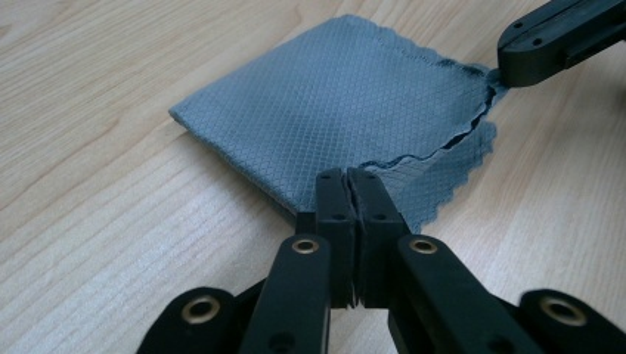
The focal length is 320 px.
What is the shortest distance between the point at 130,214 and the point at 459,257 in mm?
141

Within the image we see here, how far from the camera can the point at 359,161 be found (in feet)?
0.482

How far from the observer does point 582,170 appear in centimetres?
17.2

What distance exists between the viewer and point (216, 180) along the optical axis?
0.473 ft

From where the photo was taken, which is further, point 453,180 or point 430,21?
point 430,21

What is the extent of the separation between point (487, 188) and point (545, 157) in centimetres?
4.6

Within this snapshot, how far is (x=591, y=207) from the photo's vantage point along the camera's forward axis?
0.529ft

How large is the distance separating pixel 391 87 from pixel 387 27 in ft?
0.204

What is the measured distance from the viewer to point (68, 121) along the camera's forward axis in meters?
0.150

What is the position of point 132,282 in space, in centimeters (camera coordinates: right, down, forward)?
(-6.8, 3.9, 11.9)

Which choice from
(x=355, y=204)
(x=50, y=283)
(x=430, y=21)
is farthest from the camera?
(x=430, y=21)

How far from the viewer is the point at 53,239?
124mm

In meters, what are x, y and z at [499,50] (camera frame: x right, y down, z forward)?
(0.076, -0.052, 0.130)

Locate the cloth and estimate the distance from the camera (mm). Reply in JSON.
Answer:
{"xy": [332, 103], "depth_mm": 167}

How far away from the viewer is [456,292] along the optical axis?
0.187 ft

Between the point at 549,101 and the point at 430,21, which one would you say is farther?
the point at 430,21

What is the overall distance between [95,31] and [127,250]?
0.444 ft

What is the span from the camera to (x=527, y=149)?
6.88 inches
